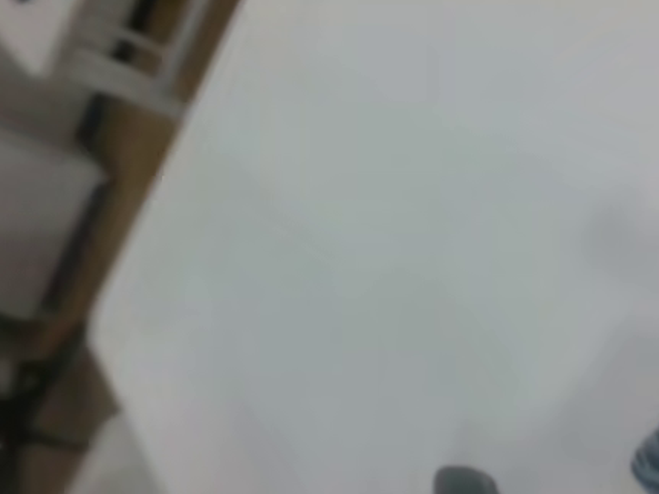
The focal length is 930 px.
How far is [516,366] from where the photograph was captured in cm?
34.4

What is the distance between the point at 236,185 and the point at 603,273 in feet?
0.845

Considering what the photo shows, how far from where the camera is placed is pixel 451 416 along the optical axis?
36.2 centimetres

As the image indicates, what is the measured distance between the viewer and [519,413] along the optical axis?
337 mm

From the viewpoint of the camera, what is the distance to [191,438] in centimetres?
51.8

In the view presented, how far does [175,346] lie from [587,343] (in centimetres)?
29.5

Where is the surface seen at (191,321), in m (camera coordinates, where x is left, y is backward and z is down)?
(0.080, -0.538, 0.043)

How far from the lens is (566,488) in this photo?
1.030 ft

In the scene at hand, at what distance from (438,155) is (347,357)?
0.322ft

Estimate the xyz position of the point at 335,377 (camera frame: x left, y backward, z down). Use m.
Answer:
(-0.003, -0.420, 0.059)

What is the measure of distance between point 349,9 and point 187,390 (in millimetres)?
229

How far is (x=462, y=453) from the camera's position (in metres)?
0.355

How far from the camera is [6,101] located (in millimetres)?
2494

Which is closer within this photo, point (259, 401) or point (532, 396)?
point (532, 396)

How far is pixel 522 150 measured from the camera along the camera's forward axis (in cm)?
36.3

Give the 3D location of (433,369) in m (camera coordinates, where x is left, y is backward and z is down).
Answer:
(-0.042, -0.375, 0.050)

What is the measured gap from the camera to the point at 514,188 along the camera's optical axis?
36.2cm

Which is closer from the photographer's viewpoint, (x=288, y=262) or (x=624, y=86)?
(x=624, y=86)

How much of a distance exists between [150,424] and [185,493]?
0.060 m

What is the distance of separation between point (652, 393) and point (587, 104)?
112 millimetres
